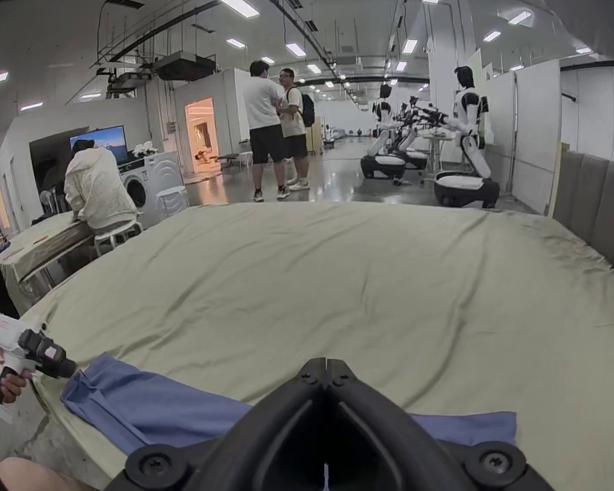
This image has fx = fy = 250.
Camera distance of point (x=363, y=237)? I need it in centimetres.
Close to 74.3 centimetres.
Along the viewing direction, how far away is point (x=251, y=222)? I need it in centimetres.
96.4 centimetres.
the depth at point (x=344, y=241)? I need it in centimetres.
The depth is 72.7 centimetres.
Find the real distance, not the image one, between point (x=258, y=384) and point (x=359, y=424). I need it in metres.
Looks like 0.297 metres.
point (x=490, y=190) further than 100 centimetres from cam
yep
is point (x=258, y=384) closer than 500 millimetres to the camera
yep
